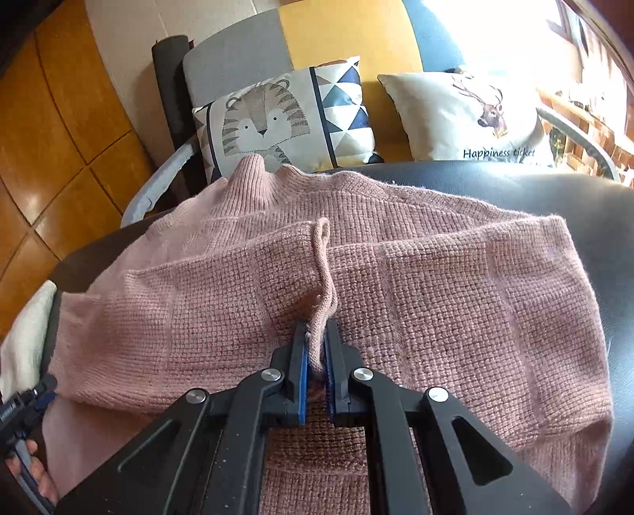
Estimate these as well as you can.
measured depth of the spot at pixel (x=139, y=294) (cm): 14.5
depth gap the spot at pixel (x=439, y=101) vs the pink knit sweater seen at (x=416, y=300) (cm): 32.1
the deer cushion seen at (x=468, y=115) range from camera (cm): 42.0
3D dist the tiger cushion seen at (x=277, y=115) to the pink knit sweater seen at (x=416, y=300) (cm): 60.5
